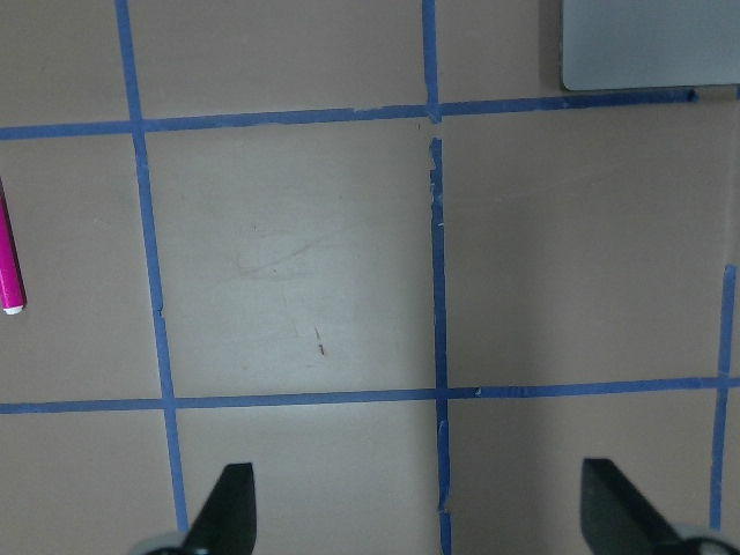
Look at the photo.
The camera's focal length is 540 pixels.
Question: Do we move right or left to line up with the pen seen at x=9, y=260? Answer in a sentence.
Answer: From the hand's current position, the pen seen at x=9, y=260 is to the left.

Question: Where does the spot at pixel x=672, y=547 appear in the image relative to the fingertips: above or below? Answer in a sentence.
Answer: In the image, the spot at pixel x=672, y=547 is below the fingertips.

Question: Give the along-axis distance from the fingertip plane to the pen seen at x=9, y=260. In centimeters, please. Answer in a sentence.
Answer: Along the gripper's pointing direction, the pen seen at x=9, y=260 lies ahead of the fingertips by 29.4 cm.

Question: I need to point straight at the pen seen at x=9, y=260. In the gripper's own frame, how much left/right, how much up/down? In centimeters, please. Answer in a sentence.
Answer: The alignment correction needed for the pen seen at x=9, y=260 in the end effector's frame is 32.1 cm left and 4.0 cm up.

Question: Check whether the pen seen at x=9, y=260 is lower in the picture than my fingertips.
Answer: No.

